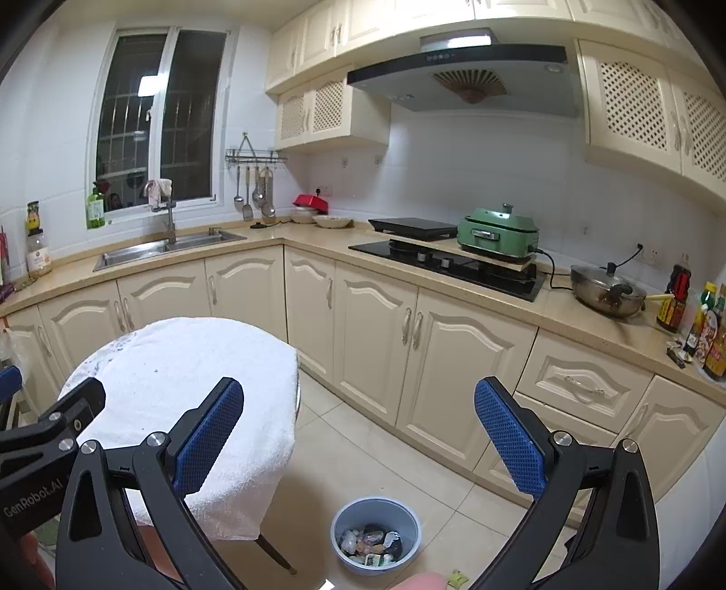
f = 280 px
How much distance lies between the point at (421, 67) and the small blue-grey bin at (375, 536), point to point? A rough figure will do.

1496 mm

Looking at this photo, would you say the green cooker at (496, 234) is nearer to the camera than the stove at (444, 266)? (Y/N)

Y

Please tell me the depth of the small blue-grey bin at (375, 536) as seen from the camera. A rough figure will do.

615 mm

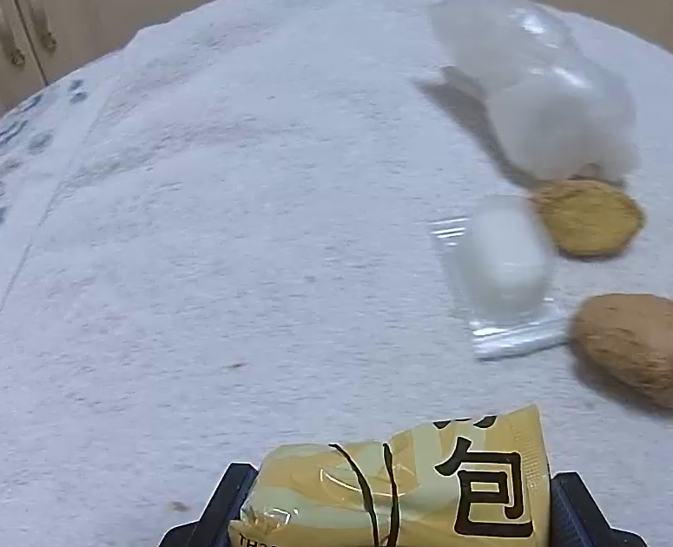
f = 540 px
How much distance lies between the white cloth at (139, 255) and the yellow packet at (400, 511), point to point? A rough figure will do.

123 mm

Looking at this photo, would you say the white cloth at (139, 255) is nearer to the camera than the yellow packet at (400, 511)? (Y/N)

N

Please tell me the depth of the point at (511, 222) as seen from the camera. A rough figure will do.

161 mm

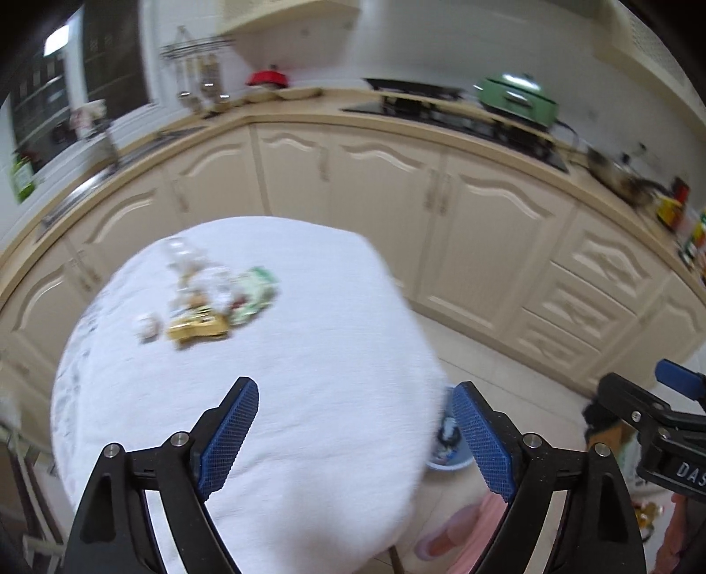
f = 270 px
How much distance lies between the point at (474, 489) and the white table at (309, 353), point to point? A rough figure will do.

839 mm

Looking at this photo, would you say the point at (274, 524) is nearer to the camera than the white table at (309, 353)? (Y/N)

Y

Please tell me the depth of the point at (389, 327) as seen from the camera. A rough figure will do.

304 mm

